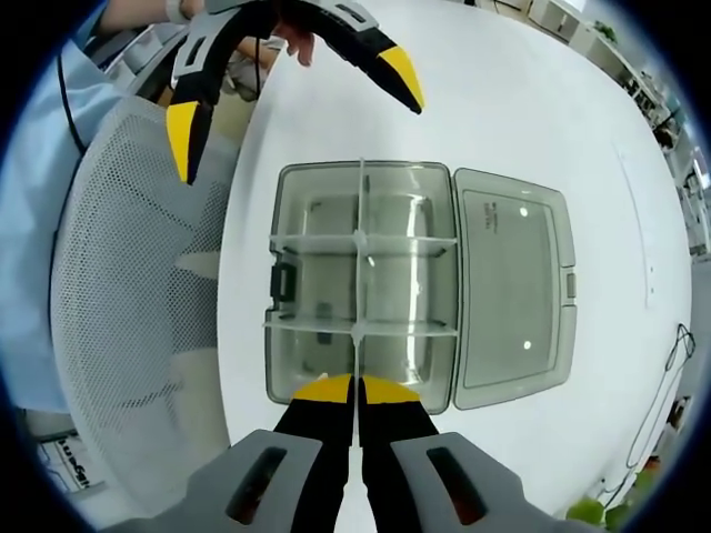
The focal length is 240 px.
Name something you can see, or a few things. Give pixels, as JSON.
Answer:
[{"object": "mesh chair", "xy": [122, 277]}, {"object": "clear divider", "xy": [359, 277]}]

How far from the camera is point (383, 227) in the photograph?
7.13 inches

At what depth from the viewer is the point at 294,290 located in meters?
0.17

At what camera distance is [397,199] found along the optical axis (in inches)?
7.15

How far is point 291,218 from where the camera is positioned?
191 millimetres

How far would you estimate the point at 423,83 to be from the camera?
0.20m

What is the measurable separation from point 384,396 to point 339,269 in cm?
11.2

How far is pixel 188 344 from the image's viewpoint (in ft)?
0.65

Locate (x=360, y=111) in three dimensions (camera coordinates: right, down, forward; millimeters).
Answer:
(4, -163, 200)

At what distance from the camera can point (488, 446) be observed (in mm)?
147

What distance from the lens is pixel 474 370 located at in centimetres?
13.5

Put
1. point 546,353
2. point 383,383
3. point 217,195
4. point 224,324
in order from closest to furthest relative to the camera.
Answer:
point 383,383 < point 546,353 < point 224,324 < point 217,195

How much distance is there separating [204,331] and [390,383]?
0.22 metres

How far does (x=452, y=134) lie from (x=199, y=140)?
21.1 cm

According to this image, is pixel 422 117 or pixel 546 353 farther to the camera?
pixel 422 117

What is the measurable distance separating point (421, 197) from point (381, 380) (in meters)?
0.14

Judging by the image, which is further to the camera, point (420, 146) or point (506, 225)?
point (420, 146)

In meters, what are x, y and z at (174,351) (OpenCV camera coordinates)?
(-0.190, 0.084, 0.181)
